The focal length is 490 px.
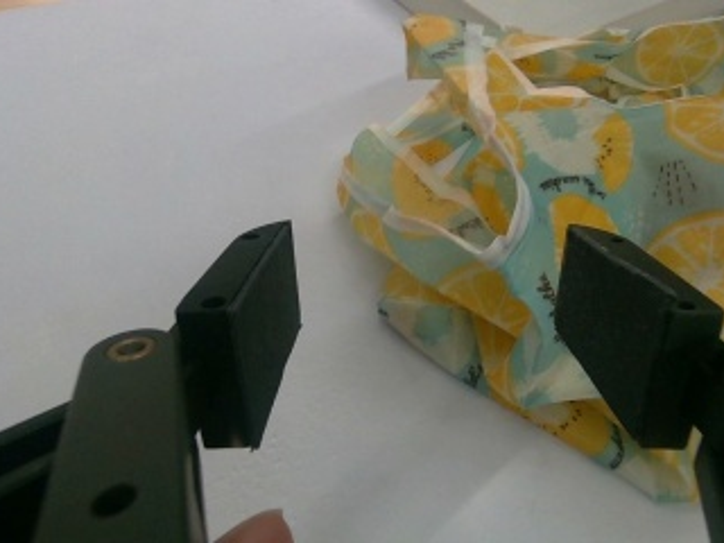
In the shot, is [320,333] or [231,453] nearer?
[231,453]

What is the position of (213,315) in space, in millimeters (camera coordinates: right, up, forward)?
(-22, -7, 77)

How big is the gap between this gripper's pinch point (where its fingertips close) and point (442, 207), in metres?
0.107

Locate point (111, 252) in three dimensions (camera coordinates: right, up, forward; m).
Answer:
(-0.113, 0.009, 0.230)

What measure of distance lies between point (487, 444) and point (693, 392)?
0.421 ft

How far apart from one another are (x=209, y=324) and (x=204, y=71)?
0.281 meters

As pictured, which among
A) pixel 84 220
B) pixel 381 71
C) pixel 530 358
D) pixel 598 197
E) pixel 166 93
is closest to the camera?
pixel 530 358

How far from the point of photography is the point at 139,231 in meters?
0.238

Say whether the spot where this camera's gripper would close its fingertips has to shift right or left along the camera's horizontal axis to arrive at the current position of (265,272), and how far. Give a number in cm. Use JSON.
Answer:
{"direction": "left", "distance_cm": 3.0}

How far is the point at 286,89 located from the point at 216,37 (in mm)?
72

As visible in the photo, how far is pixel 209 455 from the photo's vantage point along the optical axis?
0.184 m

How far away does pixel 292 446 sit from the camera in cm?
18.7

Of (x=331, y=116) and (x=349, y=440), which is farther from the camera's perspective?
(x=331, y=116)

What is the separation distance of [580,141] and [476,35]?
0.061m

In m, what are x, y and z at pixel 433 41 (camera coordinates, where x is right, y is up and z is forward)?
(0.028, 0.091, 0.192)

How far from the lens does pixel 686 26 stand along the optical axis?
264mm

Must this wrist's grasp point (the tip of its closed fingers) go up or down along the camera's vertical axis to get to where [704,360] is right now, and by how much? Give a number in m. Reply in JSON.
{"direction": "down", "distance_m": 0.019}

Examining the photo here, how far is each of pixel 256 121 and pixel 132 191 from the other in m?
0.081

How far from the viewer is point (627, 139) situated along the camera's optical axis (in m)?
0.182

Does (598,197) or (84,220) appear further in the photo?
(84,220)

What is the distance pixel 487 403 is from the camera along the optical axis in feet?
0.666

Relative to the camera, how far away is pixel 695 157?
0.173m

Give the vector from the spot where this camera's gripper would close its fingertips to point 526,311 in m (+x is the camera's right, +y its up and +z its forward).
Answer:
(0.047, -0.019, 0.065)

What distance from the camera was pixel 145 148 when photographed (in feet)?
0.887

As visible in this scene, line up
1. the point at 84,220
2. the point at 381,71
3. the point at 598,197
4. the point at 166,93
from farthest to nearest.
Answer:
the point at 381,71, the point at 166,93, the point at 84,220, the point at 598,197

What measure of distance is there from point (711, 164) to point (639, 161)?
0.080 ft

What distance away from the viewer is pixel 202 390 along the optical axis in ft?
0.264
